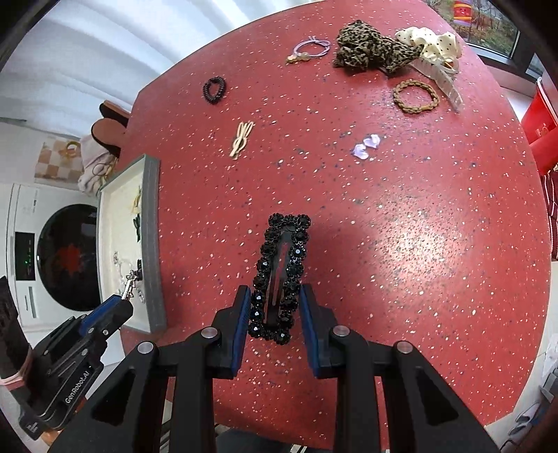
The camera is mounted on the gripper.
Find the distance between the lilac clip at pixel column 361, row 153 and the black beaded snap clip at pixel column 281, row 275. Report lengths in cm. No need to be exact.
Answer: Around 15cm.
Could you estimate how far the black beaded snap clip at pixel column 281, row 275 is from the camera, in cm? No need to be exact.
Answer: Around 12cm.
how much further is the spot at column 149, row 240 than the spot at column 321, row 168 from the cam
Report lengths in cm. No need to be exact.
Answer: Around 8cm.
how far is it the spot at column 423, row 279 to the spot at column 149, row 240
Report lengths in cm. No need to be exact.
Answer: Around 35cm.
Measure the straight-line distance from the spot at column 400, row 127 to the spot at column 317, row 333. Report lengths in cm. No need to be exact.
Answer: Around 22cm.
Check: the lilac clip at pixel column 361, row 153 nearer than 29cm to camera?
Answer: Yes.
